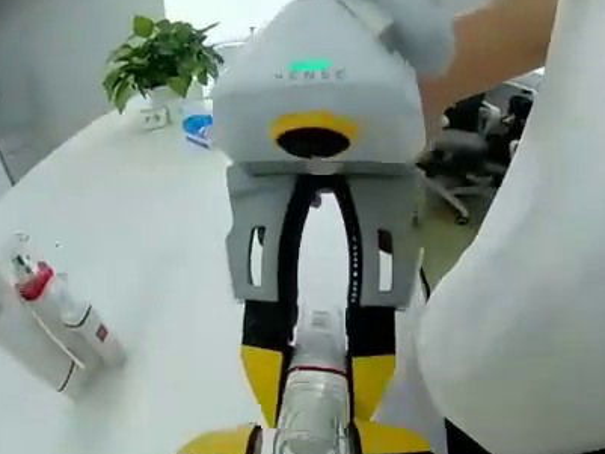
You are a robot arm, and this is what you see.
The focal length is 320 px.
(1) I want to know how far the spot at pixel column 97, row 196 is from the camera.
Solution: 57 centimeters
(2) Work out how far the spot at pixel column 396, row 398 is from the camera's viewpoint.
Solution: 24 centimeters
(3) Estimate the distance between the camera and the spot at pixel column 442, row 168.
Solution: 156 centimeters
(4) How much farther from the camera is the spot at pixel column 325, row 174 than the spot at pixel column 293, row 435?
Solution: 4 centimeters
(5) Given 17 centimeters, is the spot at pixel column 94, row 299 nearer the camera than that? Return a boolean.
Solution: false
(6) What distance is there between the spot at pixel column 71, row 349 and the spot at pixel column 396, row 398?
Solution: 32 centimeters
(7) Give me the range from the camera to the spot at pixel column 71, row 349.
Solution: 24 centimeters
